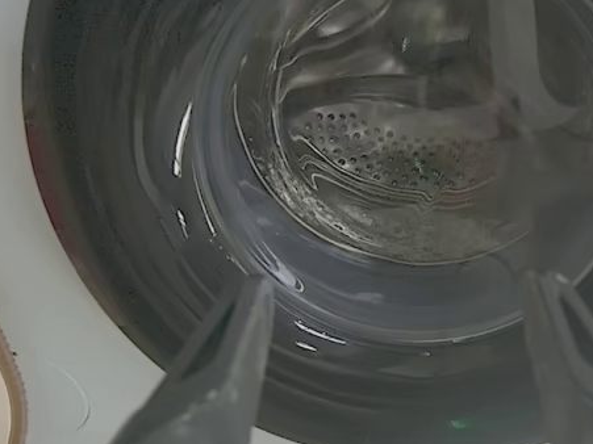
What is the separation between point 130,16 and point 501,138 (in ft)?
0.863

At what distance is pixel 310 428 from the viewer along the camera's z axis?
0.530 meters

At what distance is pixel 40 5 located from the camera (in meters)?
0.421

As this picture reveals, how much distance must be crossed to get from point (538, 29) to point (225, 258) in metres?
0.279

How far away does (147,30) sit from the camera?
429 mm

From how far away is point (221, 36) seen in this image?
0.457 m

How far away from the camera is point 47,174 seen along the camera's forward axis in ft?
1.562

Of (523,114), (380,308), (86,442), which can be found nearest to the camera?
(523,114)

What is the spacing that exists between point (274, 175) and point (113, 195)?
0.125 m

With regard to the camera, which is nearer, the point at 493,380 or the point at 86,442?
the point at 493,380

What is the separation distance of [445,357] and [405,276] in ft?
0.288

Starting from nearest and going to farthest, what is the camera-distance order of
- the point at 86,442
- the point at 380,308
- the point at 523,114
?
the point at 523,114, the point at 380,308, the point at 86,442

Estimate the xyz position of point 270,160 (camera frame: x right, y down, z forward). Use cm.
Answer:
(-2.1, -4.9, 53.3)

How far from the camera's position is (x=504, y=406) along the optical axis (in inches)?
19.20

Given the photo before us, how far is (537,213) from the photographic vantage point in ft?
1.564

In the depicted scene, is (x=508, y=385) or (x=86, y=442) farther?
(x=86, y=442)

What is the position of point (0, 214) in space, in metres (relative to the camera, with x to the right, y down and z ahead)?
(-0.230, -0.005, 0.552)

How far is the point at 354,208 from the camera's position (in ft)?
1.775

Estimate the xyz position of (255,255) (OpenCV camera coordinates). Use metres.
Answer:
(-0.032, 0.027, 0.530)

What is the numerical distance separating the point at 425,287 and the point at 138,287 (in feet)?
0.756

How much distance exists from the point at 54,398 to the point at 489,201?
45.1 centimetres

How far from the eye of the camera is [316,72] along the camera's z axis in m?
0.490

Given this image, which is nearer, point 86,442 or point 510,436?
point 510,436
